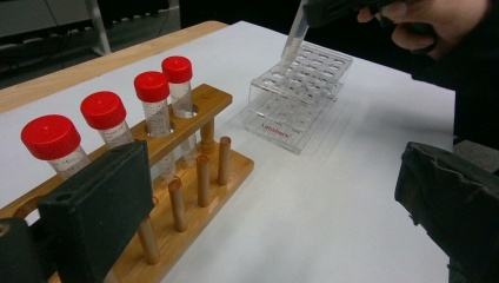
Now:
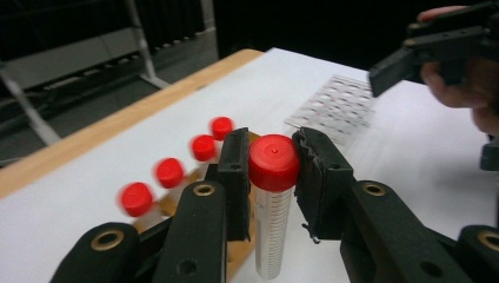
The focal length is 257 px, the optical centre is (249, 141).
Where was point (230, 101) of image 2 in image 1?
hidden
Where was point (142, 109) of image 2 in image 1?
[88, 70]
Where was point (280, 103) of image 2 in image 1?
[246, 73]
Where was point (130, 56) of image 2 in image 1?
[81, 27]
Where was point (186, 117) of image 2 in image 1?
hidden
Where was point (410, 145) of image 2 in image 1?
[374, 120]
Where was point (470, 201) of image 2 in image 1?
hidden
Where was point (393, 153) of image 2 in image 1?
[359, 127]
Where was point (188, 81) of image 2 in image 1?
[145, 46]
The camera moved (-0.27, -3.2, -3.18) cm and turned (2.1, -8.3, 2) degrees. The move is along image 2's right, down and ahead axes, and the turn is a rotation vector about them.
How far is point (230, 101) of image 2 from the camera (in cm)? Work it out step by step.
Match in image 1: hidden, so can't triangulate
Estimated depth ≈ 49.6 cm
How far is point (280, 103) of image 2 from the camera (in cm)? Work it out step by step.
Match in image 1: (246, 73)
Lens distortion: small
Without the rotation = (246, 73) rotated by (-2.1, 8.3, -2) degrees = (281, 82)
Shift in y = 82 - 103 = -21 px
Pixels from centre = 82 - 141 = -59 px
Depth = (focal length * move down - pixels from centre * move ahead) / shift = (257 * (-3.2) - (-59) * (-3.18)) / (-21) = (-822.4 - 187.62) / (-21) = -1010.02 / (-21) = 48.1 cm
